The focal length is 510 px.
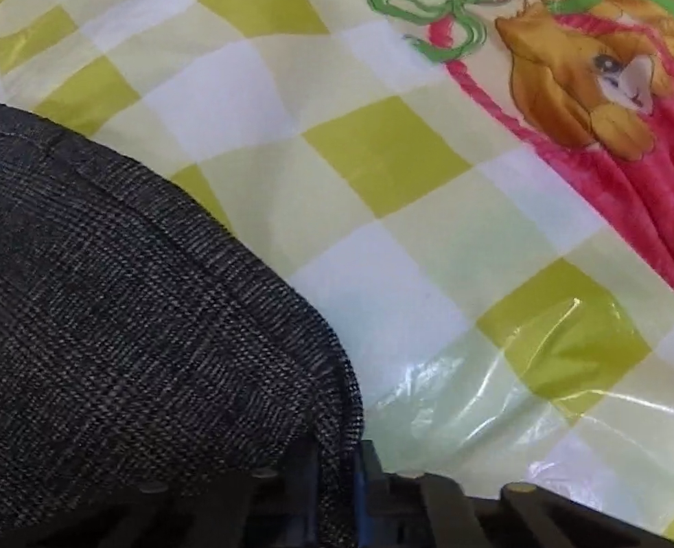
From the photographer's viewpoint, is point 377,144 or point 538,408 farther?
point 377,144

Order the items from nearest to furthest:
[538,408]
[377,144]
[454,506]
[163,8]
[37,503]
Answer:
1. [454,506]
2. [37,503]
3. [538,408]
4. [377,144]
5. [163,8]

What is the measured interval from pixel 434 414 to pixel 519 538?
0.093 meters

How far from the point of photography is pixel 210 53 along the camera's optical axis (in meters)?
0.222

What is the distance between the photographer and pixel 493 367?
6.82 inches

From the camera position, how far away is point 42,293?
0.152m

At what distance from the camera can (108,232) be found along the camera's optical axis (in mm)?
166

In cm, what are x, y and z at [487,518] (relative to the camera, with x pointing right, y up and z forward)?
(2.7, -4.3, 8.1)

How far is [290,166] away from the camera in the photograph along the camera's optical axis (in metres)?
0.200

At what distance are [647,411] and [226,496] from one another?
16.0cm

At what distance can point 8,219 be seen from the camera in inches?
6.62

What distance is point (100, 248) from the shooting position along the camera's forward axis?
16.3 centimetres

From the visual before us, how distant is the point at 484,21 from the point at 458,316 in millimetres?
218

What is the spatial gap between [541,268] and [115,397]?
163 mm

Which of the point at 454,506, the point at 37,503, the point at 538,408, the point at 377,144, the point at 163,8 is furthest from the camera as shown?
the point at 163,8

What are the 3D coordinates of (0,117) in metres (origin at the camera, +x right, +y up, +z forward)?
(-0.162, 0.081, 0.204)

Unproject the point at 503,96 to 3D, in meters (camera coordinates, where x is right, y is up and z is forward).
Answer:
(0.090, 0.099, 0.261)

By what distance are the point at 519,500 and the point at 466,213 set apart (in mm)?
147

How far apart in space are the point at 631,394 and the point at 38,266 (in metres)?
0.220

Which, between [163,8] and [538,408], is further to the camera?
[163,8]

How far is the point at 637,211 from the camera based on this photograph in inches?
8.45

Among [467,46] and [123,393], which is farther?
[467,46]

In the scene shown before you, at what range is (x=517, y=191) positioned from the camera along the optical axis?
218 millimetres
